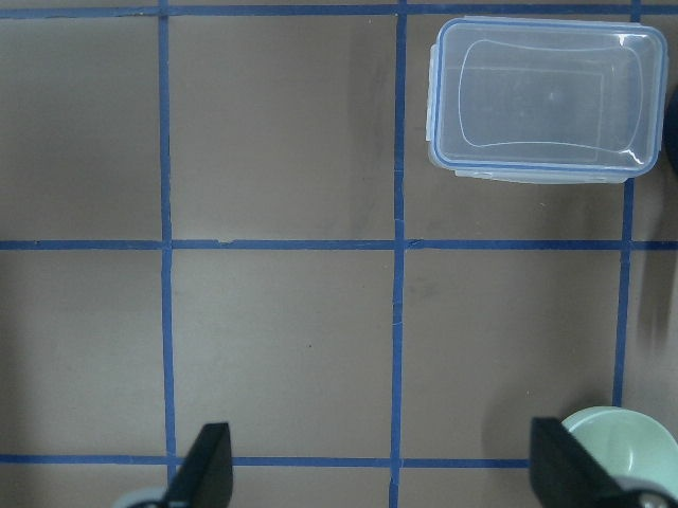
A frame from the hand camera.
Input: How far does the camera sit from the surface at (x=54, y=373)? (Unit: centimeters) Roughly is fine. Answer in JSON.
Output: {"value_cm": 53}
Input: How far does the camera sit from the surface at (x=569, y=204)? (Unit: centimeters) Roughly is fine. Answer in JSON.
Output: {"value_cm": 51}
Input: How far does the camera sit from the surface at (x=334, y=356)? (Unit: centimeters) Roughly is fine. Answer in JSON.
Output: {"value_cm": 53}
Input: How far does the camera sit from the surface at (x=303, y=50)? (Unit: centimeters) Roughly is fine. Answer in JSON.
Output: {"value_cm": 50}
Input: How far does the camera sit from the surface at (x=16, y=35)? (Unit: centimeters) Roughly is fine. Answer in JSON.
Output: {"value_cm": 50}
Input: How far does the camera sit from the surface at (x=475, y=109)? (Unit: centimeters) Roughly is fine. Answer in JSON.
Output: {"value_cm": 43}
